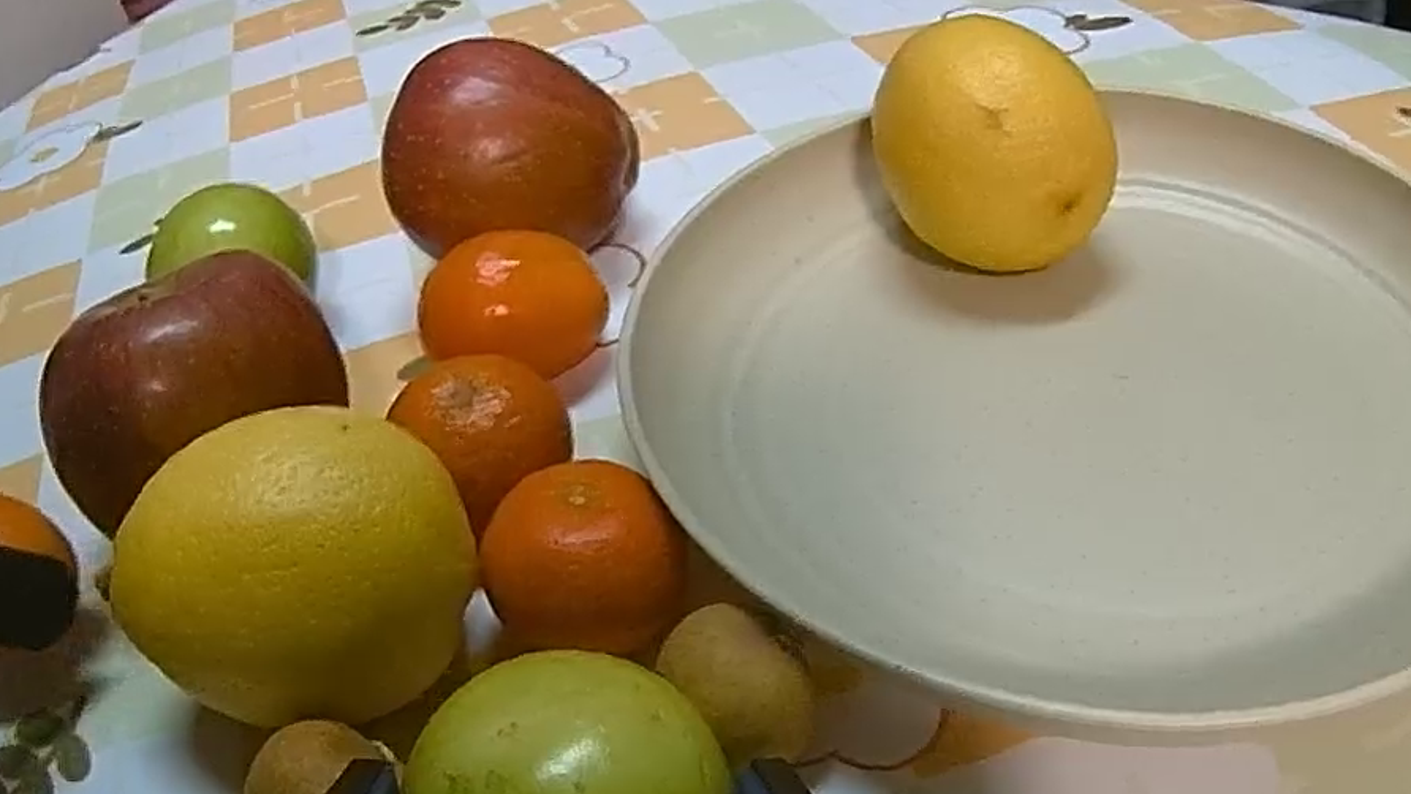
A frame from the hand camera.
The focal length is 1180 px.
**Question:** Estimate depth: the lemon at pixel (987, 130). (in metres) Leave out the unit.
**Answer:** 0.230

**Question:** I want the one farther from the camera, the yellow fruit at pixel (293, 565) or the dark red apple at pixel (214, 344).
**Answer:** dark red apple

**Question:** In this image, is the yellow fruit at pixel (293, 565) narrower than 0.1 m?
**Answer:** Yes

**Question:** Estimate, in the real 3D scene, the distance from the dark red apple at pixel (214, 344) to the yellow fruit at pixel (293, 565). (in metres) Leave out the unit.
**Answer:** 0.064

